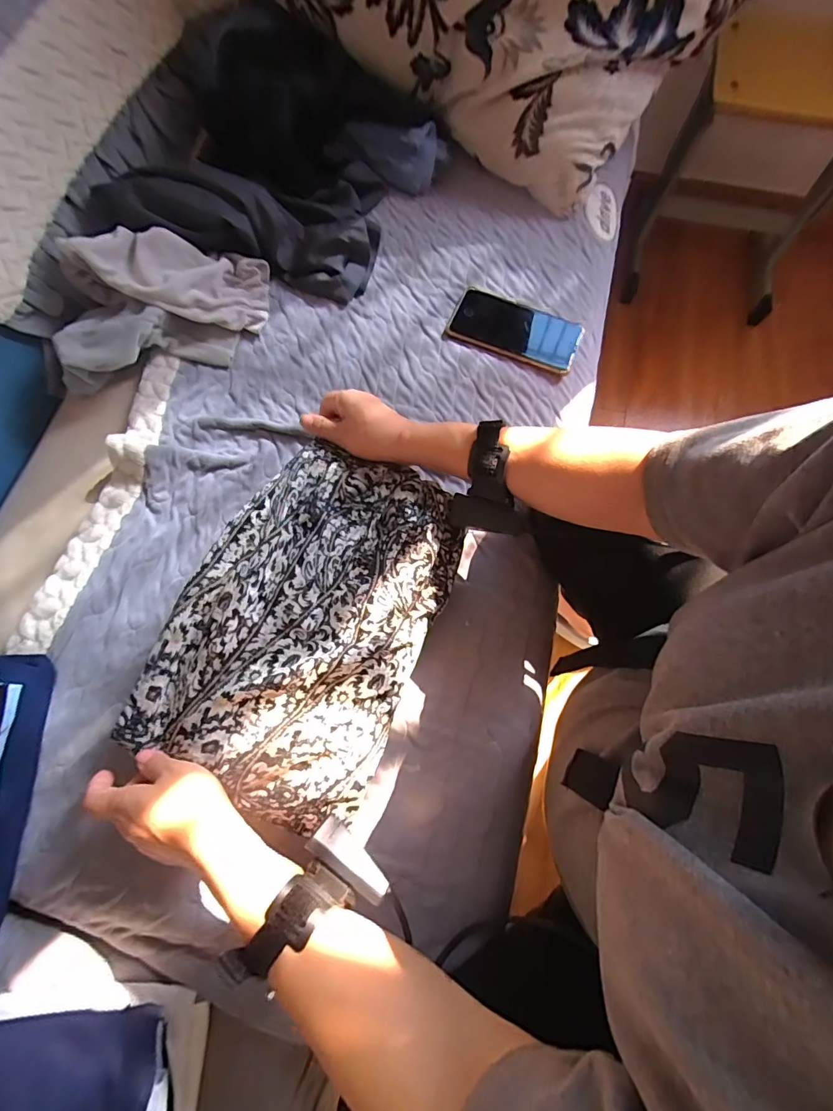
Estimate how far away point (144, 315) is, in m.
0.497
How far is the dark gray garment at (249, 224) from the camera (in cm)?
58.1
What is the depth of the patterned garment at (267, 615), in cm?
42.9
